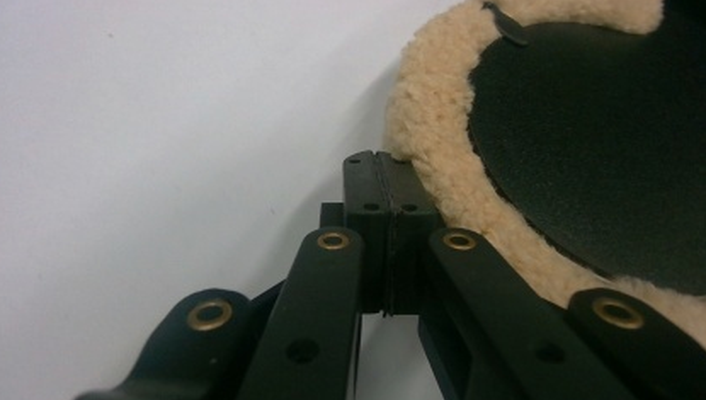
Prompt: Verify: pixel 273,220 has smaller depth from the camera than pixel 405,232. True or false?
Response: false

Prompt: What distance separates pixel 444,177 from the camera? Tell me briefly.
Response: About 9.7 cm from the camera.

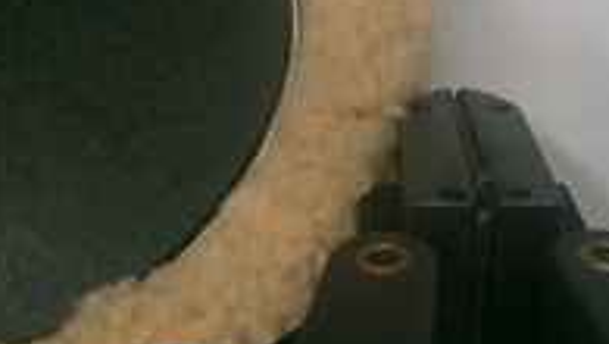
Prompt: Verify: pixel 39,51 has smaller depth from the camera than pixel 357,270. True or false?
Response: false

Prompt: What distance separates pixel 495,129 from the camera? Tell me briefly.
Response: About 8.7 cm from the camera.

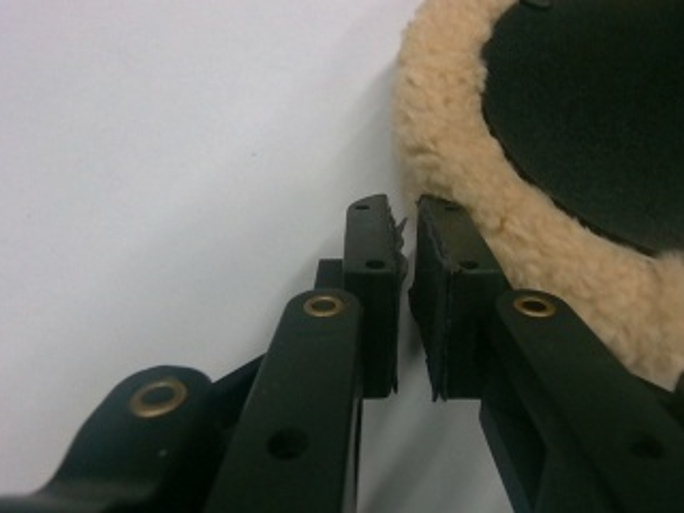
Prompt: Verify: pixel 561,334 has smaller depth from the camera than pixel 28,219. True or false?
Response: true

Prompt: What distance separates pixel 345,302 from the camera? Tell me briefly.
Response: About 7.6 cm from the camera.

